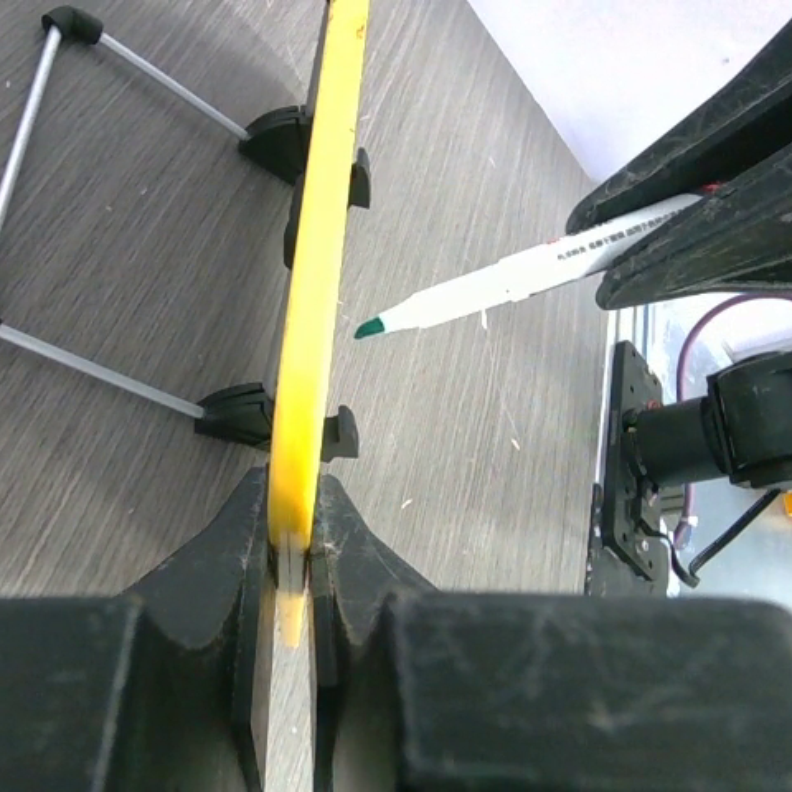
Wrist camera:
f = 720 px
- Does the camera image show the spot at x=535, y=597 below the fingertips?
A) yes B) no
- A)
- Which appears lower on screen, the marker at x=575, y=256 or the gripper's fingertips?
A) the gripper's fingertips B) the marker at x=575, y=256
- A)
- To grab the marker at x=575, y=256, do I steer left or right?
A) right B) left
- A)
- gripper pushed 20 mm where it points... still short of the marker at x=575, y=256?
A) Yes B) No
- A)
